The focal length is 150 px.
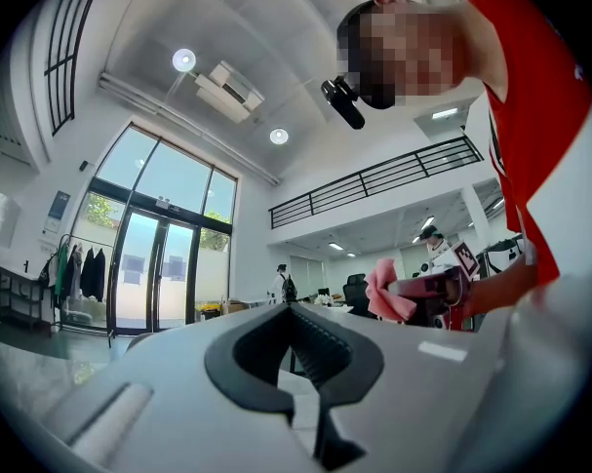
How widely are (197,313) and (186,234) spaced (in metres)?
1.846

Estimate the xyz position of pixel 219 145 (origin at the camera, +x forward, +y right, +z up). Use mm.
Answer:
(3528, -2191, 2639)

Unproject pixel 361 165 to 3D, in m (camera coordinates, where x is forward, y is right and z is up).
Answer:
(3.808, 1.904, 2.045)

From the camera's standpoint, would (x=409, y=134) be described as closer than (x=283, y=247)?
Yes

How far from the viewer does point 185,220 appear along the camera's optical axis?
2934 millimetres

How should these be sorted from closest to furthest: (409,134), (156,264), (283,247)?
1. (156,264)
2. (409,134)
3. (283,247)

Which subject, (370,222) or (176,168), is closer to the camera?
(176,168)

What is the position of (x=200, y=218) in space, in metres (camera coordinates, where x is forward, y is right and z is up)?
(3.258, -2.394, 0.433)

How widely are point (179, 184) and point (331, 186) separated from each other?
4.182 meters

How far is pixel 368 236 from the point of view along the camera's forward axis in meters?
5.363

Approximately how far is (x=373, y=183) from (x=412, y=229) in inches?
115.33

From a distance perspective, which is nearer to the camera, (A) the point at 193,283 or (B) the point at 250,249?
(A) the point at 193,283

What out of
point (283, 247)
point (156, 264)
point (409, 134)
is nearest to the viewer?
point (156, 264)

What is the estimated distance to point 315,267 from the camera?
7780 millimetres

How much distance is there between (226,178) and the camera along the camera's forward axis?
4.371 meters

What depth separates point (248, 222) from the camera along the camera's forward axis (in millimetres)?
4346

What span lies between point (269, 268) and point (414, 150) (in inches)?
218.77

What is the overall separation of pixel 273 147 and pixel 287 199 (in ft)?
7.393

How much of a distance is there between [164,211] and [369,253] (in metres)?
8.650

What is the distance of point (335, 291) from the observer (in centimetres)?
802.3

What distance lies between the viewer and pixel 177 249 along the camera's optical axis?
106.65 inches

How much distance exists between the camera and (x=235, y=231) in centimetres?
393.9

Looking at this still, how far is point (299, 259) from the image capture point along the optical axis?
21.775 ft
